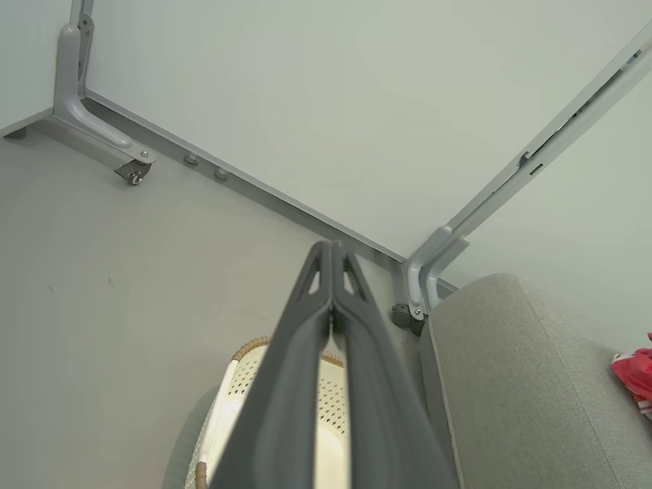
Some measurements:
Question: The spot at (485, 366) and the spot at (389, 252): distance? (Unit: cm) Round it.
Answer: approximately 44 cm

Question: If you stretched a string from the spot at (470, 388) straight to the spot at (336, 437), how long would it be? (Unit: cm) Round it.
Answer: approximately 25 cm

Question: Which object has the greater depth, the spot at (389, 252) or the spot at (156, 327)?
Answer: the spot at (389, 252)

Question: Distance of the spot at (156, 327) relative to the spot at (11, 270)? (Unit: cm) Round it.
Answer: approximately 23 cm

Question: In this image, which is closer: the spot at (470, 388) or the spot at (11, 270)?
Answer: the spot at (11, 270)

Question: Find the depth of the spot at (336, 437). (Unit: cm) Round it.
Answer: approximately 58 cm

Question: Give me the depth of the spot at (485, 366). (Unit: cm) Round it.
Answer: approximately 59 cm

